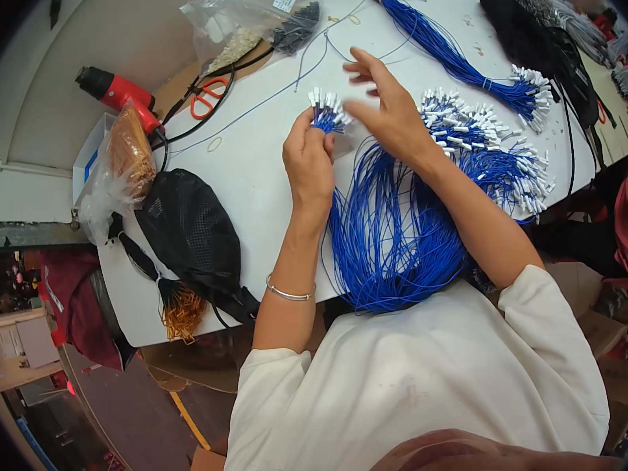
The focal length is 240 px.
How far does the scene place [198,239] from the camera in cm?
29.9

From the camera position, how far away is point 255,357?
0.946ft

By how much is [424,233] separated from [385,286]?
0.300 feet

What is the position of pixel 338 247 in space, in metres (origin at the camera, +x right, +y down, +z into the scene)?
(0.033, 0.016, 0.319)

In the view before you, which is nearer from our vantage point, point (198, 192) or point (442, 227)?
point (442, 227)

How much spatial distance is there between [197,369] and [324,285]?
96.1 centimetres

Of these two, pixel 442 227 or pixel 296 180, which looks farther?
pixel 442 227

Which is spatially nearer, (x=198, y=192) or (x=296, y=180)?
(x=296, y=180)

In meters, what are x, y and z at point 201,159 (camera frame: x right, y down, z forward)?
(-0.203, -0.137, 0.388)

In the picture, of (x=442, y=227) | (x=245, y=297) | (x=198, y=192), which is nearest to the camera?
(x=442, y=227)

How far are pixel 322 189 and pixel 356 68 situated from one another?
166 millimetres

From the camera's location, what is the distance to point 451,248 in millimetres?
282

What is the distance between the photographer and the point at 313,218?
257 mm

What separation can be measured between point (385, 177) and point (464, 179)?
113mm

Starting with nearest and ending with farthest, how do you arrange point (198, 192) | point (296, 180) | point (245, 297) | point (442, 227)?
point (296, 180) < point (442, 227) < point (198, 192) < point (245, 297)

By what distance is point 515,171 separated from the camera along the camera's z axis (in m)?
0.25

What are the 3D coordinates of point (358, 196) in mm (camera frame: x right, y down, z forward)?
(58, -53, 317)

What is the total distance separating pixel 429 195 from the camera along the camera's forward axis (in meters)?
0.29

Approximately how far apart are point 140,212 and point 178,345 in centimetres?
87.1

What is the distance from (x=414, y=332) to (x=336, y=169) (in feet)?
0.77

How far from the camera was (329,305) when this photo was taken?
22.57 inches

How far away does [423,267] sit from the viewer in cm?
29.9

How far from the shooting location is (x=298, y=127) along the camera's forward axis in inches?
10.06
